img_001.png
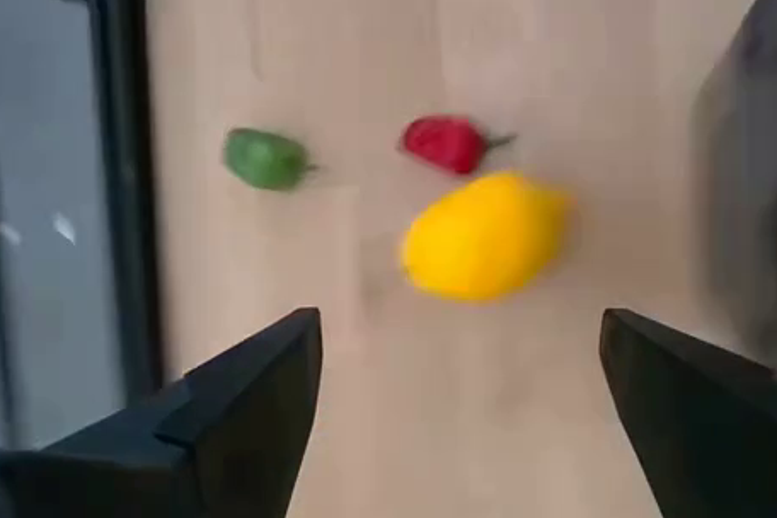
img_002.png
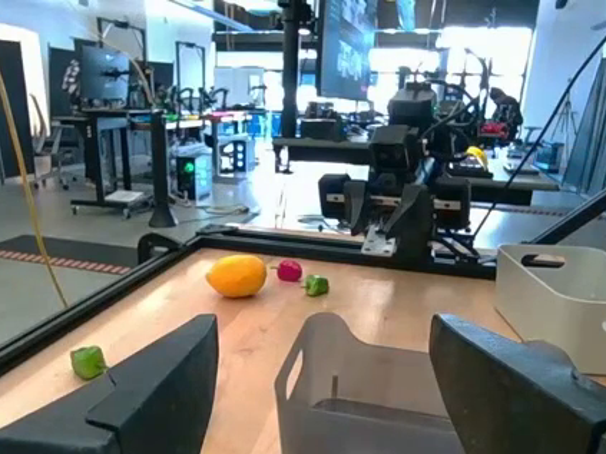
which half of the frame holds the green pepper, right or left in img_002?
left
